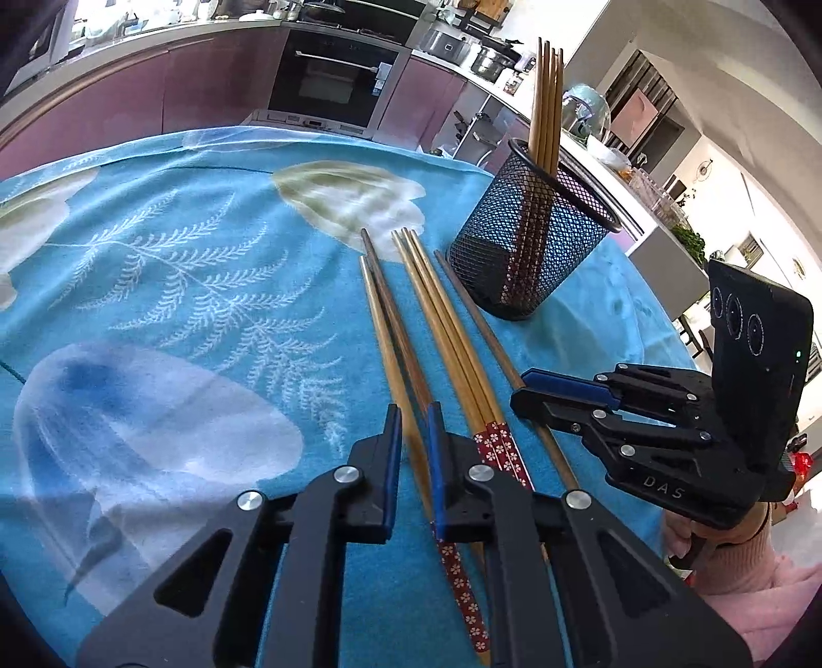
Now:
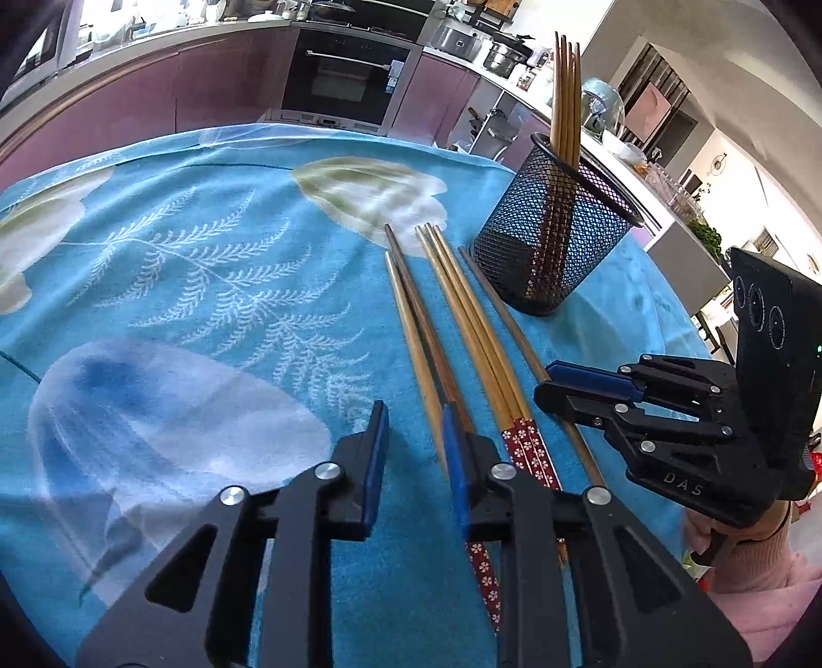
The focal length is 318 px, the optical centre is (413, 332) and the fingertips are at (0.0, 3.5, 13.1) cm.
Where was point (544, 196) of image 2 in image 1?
[521, 201]
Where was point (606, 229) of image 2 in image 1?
[582, 235]
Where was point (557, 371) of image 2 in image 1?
[533, 379]
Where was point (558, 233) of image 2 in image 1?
[534, 238]
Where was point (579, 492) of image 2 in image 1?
[558, 495]
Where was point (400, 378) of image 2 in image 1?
[372, 382]
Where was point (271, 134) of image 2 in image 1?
[253, 137]
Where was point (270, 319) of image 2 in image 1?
[245, 323]
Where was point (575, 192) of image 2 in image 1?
[552, 198]
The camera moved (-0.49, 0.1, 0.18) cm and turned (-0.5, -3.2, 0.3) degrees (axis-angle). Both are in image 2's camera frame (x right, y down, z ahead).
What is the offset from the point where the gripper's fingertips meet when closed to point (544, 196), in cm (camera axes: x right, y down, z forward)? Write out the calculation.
Match in image 1: (521, 201)
Lens distortion: too large to triangulate
Depth ≈ 15.6 cm
Right of the camera ≈ 7.4 cm
Down from the camera ≈ -7.7 cm
From the fingertips = (right, down, depth) − fingertips = (7.4, -7.7, 15.6) − (0.0, 3.5, 13.1) = (7.4, -11.2, 2.5) cm
Between the fingers? no
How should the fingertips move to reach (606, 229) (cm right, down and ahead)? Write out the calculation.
Match in image 1: (582, 235)
Lens distortion: too large to triangulate
Depth ≈ 15.0 cm
Right of the camera ≈ 11.0 cm
Down from the camera ≈ -5.9 cm
From the fingertips = (right, down, depth) − fingertips = (11.0, -5.9, 15.0) − (0.0, 3.5, 13.1) = (11.0, -9.4, 1.9) cm
Between the fingers? no
